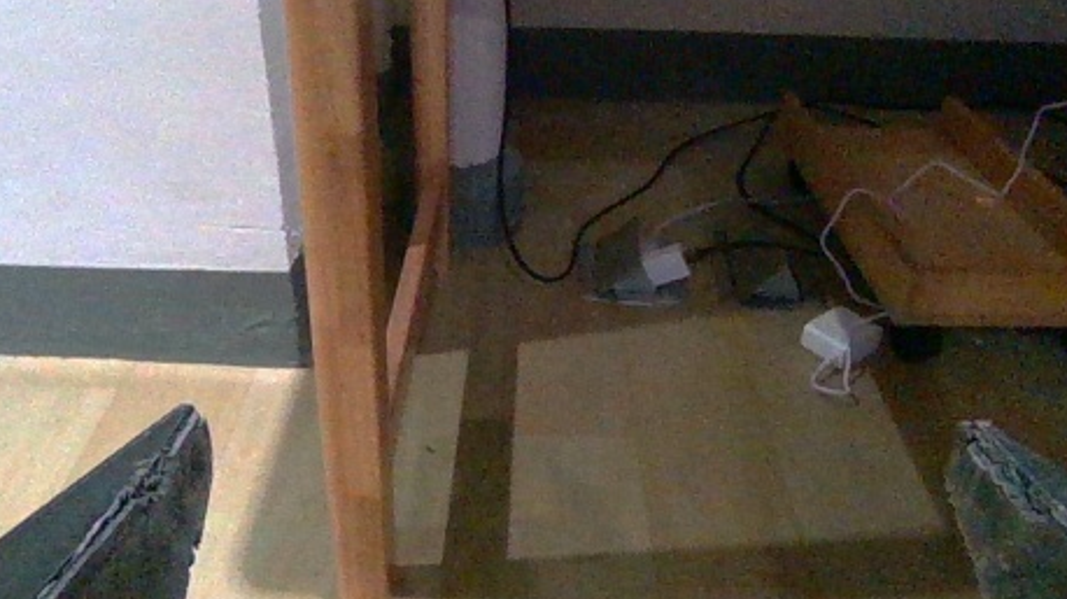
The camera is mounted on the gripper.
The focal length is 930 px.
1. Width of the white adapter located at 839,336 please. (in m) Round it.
roughly 0.07 m
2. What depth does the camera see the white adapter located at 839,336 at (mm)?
Estimated at 945 mm.
